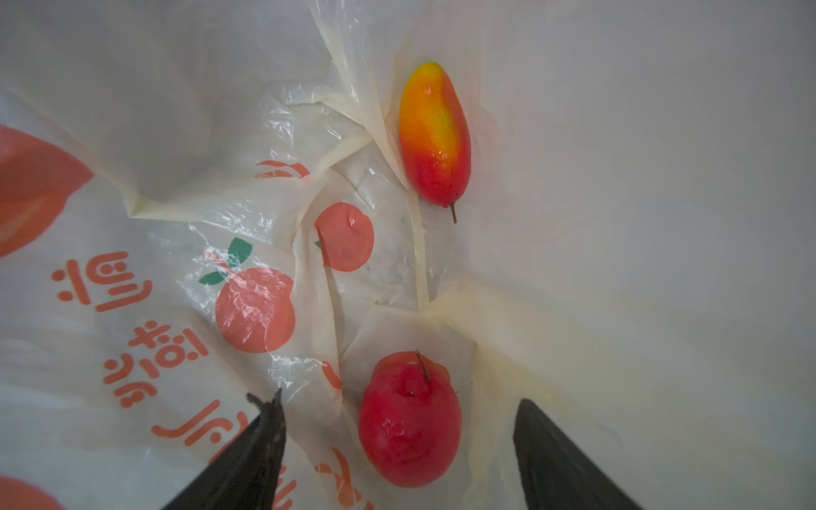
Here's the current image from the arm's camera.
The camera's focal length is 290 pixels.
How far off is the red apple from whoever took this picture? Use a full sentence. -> The distance from the camera to the red apple comes out to 16.4 centimetres.
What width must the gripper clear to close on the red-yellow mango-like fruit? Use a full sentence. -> The real width of the red-yellow mango-like fruit is roughly 4.7 centimetres.
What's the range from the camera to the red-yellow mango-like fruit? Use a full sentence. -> The camera is separated from the red-yellow mango-like fruit by 18.6 centimetres.
